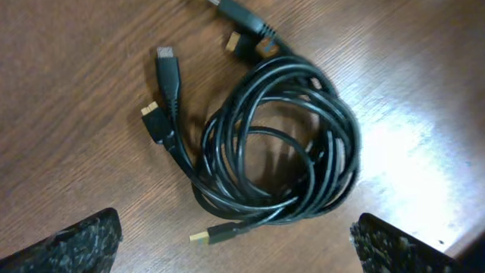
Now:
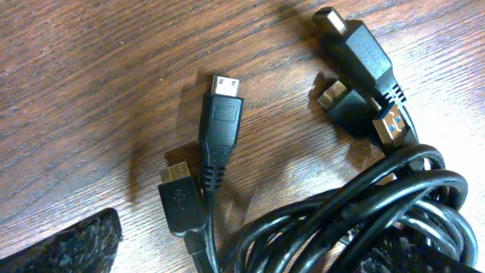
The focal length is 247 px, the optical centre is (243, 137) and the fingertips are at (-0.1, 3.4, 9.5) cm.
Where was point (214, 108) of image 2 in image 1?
[161, 65]
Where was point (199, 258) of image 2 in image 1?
[174, 152]
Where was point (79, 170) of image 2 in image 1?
[95, 119]
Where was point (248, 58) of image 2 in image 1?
[175, 30]
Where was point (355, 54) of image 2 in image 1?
[228, 12]
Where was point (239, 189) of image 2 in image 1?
[195, 113]
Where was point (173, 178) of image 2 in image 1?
[150, 111]
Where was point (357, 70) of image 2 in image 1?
[237, 20]
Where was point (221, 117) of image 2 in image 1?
[167, 70]
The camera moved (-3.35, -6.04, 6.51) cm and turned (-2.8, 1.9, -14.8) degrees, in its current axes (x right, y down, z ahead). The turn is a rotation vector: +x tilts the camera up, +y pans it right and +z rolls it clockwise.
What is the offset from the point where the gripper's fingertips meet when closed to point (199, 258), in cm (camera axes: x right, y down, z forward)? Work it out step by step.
In image 1: (174, 152)
Lens distortion: small
Corrected for the turn = (174, 152) rotated by (2.8, -1.9, 14.8) degrees = (165, 121)
Shift in y = 121 − 258 = -137 px
Pixels from centre = 121 − 137 = -16 px
Depth = (focal length × move down − pixels from centre × move ahead) ÷ shift = (247 × (-6.04) − (-16) × 6.51) ÷ (-137) = (-1491.88 − (-104.16)) ÷ (-137) = -1387.72 ÷ (-137) = 10.1 cm
Right of the camera = (x − centre x) × depth ÷ focal length = (199 − 243) × 10.1 ÷ 247 = -1.8 cm
Down from the camera = (y − centre y) × depth ÷ focal length = (258 − 137) × 10.1 ÷ 247 = 4.9 cm
Offset = (right, down, depth) − fingertips = (-1.8, 4.9, 10.1) − (-0.1, 3.4, 9.5) = (-1.7, 1.5, 0.6) cm
Would closing now pinch that exact spot? maybe
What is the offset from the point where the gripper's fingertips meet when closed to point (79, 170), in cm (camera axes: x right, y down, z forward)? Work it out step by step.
In image 1: (95, 119)
Lens distortion: small
Corrected for the turn = (95, 119) rotated by (2.8, -1.9, 14.8) degrees = (94, 67)
Shift in y = 67 − 170 = -103 px
Pixels from centre = 67 − 137 = -70 px
Depth = (focal length × move down − pixels from centre × move ahead) ÷ shift = (247 × (-6.04) − (-70) × 6.51) ÷ (-103) = (-1491.88 − (-455.7)) ÷ (-103) = -1036.18 ÷ (-103) = 10.1 cm
Right of the camera = (x − centre x) × depth ÷ focal length = (79 − 243) × 10.1 ÷ 247 = -6.7 cm
Down from the camera = (y − centre y) × depth ÷ focal length = (170 − 137) × 10.1 ÷ 247 = 1.3 cm
Offset = (right, down, depth) − fingertips = (-6.7, 1.3, 10.1) − (-0.1, 3.4, 9.5) = (-6.6, -2.1, 0.6) cm
Would closing now pinch that exact spot? no
